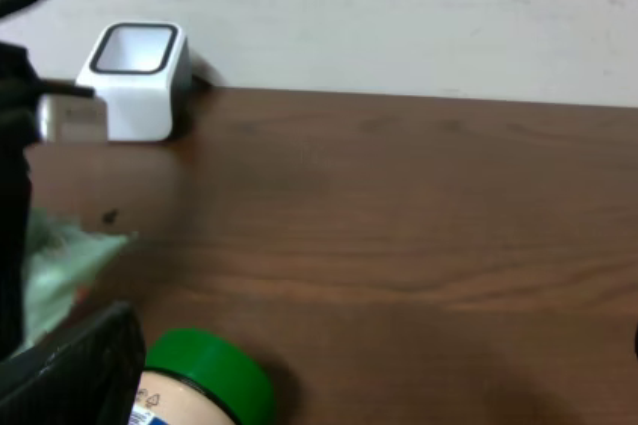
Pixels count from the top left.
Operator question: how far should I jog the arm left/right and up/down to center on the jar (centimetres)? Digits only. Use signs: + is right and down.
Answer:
[-7.0, 9.4]
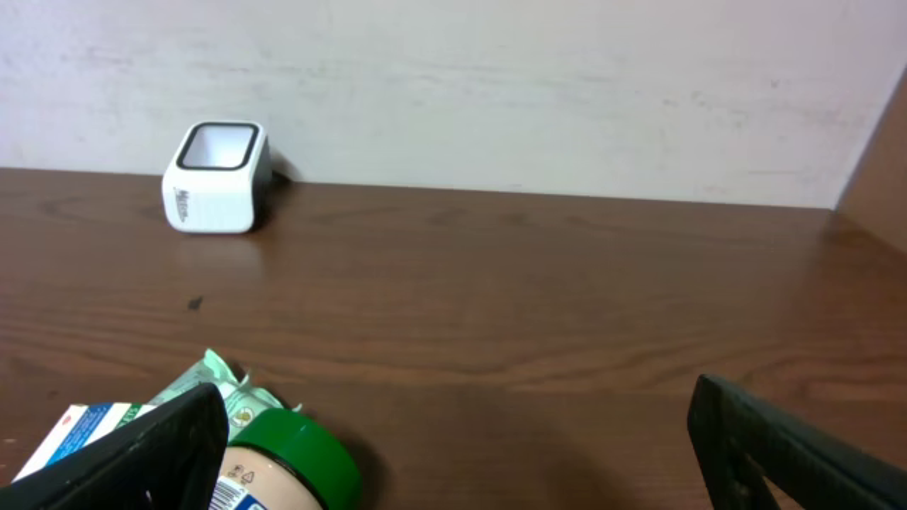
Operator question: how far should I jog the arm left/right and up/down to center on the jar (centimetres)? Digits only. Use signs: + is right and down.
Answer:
[-6.9, 9.4]
